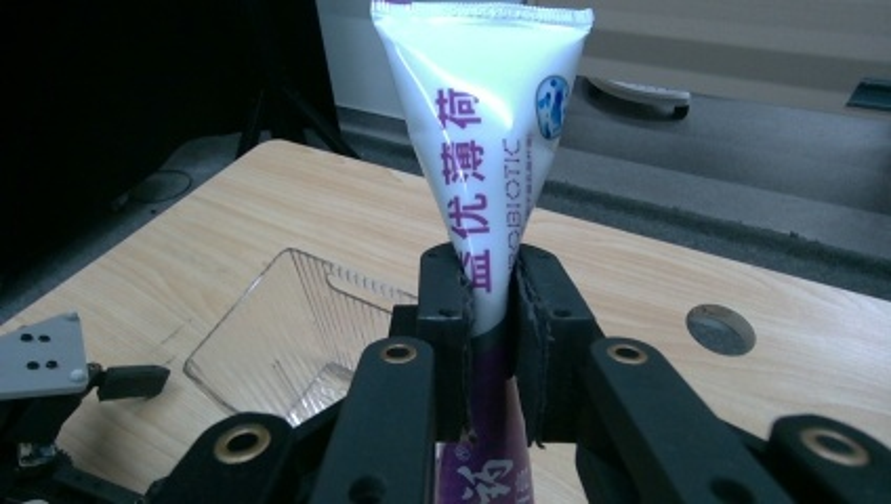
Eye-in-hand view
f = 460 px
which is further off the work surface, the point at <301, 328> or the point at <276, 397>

The point at <301, 328>.

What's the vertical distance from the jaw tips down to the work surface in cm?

About 22.3 cm.

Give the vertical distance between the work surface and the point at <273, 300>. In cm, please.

About 9.4 cm.

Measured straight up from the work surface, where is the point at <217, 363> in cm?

About 9.0 cm.

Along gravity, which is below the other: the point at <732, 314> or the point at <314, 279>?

The point at <732, 314>.

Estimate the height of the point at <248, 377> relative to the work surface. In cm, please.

About 6.2 cm.

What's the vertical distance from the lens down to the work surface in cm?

About 30.7 cm.

